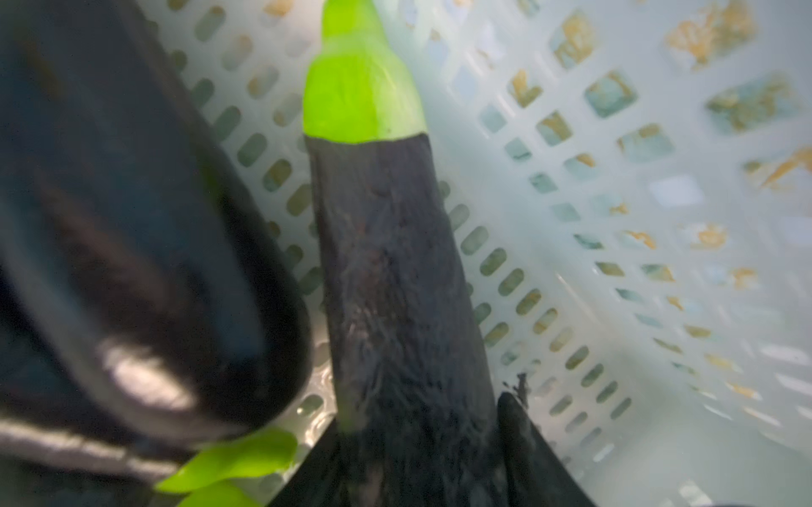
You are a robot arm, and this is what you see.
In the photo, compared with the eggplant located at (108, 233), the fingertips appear lower.
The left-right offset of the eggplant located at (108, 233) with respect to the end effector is 5.6 centimeters to the left.
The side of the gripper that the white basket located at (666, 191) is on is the right.
